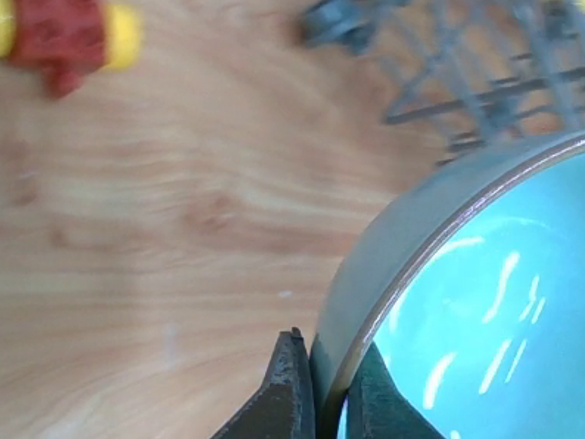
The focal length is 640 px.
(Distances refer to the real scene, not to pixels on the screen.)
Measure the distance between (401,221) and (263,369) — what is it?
213 mm

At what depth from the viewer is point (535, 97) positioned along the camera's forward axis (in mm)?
496

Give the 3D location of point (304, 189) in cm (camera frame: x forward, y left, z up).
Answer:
(34.3, -0.7, 1.6)

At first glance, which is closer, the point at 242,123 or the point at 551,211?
the point at 551,211

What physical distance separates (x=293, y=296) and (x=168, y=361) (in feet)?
0.251

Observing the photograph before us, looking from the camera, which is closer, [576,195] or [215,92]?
[576,195]

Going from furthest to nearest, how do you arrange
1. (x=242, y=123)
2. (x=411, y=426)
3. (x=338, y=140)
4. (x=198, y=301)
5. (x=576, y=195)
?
(x=338, y=140)
(x=242, y=123)
(x=198, y=301)
(x=576, y=195)
(x=411, y=426)

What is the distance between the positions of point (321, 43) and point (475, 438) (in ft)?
0.752

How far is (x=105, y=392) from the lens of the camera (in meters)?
0.263

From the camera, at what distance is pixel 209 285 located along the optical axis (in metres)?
0.300

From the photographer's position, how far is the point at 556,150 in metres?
0.108

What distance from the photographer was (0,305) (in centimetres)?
24.3

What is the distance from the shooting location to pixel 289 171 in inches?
13.26

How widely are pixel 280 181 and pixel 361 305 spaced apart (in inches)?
9.03

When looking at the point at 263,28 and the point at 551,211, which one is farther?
the point at 263,28

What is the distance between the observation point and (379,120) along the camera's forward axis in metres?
0.385

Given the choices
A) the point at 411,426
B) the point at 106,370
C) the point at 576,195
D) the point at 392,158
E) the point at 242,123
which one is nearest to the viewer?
the point at 411,426

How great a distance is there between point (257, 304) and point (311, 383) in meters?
0.205

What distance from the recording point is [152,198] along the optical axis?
0.941 feet

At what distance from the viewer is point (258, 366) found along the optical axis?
0.311 metres

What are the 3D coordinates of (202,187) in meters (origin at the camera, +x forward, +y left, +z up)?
(0.303, 0.041, 0.014)

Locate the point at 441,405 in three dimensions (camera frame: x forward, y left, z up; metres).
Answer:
(0.163, -0.039, -0.049)

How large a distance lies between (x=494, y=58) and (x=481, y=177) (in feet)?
1.298
